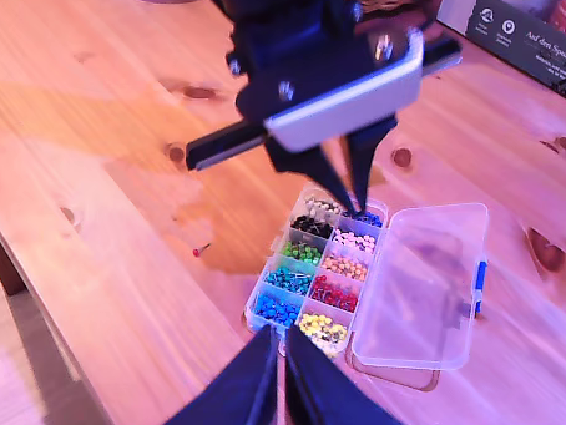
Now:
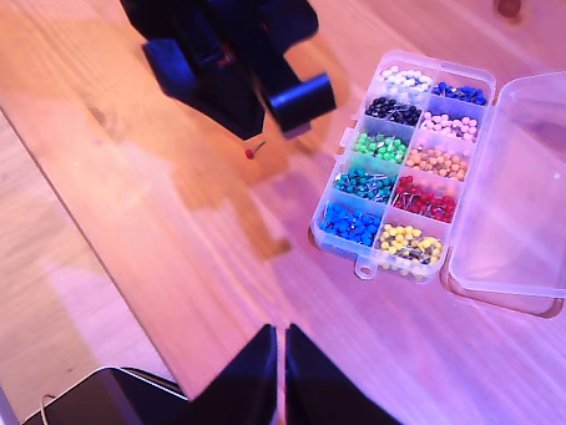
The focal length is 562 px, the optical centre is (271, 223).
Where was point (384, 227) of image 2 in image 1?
[302, 315]
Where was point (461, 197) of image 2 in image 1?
[362, 294]
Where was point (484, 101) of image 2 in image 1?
[380, 224]
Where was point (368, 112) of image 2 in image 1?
[293, 226]
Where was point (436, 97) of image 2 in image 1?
[345, 219]
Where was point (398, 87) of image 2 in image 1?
[316, 209]
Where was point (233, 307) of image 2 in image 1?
[174, 376]
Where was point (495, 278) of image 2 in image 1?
[386, 356]
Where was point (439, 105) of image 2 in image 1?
[347, 224]
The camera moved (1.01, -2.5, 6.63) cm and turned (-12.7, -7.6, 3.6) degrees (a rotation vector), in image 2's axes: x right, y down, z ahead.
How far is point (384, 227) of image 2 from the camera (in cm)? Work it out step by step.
In image 1: (302, 315)
Lens distortion: small
Corrected for the turn = (302, 315) rotated by (12.7, 7.6, -3.6) degrees = (379, 185)
Shift in y = 185 - 227 = -42 px
Pixels from centre = 185 - 223 = -38 px
Depth = (focal length * move down - pixels from centre * move ahead) / shift = (562 * (-2.5) - (-38) * 6.63) / (-42) = (-1405 - (-251.94)) / (-42) = -1153.06 / (-42) = 27.5 cm
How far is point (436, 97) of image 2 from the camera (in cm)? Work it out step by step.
In image 1: (345, 219)
Lens distortion: small
Corrected for the turn = (345, 219) rotated by (12.7, 7.6, -3.6) degrees = (422, 83)
Shift in x = 422 - 436 = -14 px
Pixels from centre = 422 - 271 = 151 px
Depth = (focal length * move right - pixels from centre * move ahead) / shift = (562 * 1.01 - 151 * 6.63) / (-14) = (567.62 - 1001.13) / (-14) = -433.51 / (-14) = 31.0 cm
